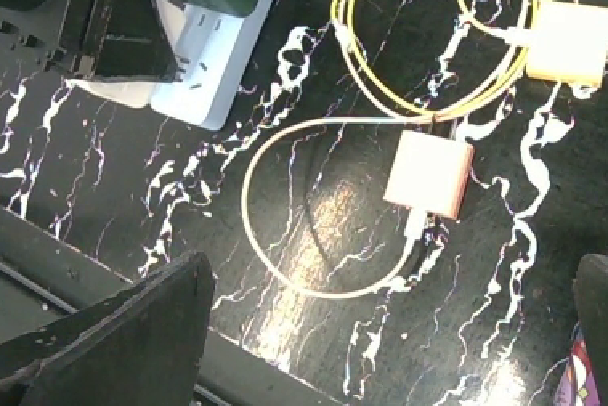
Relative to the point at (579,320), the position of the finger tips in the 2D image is higher.
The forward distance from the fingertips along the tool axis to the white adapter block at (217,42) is 24 cm.
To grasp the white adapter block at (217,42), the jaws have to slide left.
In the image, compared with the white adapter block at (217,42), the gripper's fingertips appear lower.
